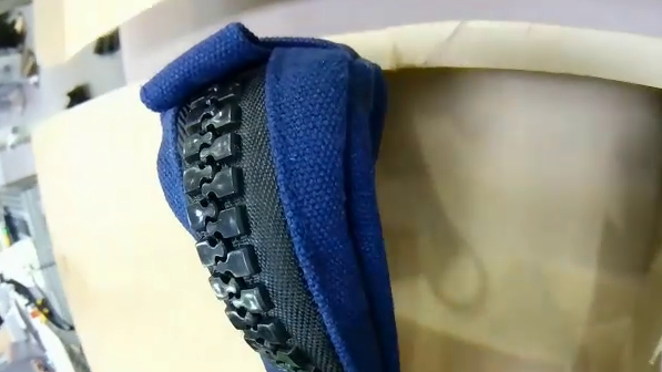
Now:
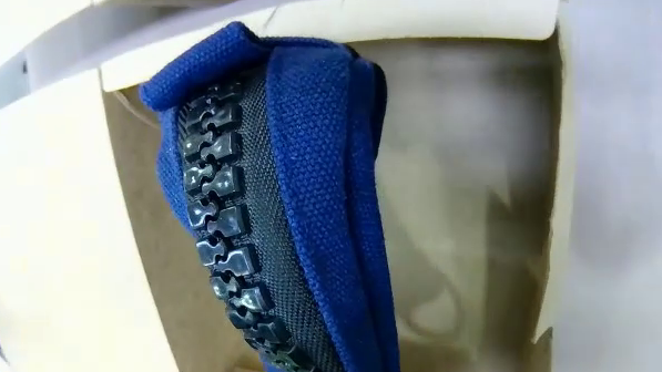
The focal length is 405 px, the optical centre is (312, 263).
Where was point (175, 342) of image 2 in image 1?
hidden
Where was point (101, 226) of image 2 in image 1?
hidden
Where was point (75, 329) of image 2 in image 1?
[172, 314]
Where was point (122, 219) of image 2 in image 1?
hidden
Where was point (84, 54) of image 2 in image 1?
[192, 29]
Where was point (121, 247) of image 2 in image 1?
hidden
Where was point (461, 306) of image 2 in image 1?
[580, 320]
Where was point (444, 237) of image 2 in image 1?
[574, 250]
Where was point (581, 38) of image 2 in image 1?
out of view
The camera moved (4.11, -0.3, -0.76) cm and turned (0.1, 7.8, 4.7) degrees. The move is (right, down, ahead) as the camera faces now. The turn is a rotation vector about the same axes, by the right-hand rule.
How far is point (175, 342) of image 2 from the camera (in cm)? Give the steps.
Match in image 1: hidden, so can't triangulate
Estimated depth ≈ 22.1 cm
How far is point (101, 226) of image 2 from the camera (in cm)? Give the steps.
Match in image 1: hidden, so can't triangulate
Estimated depth ≈ 19.1 cm
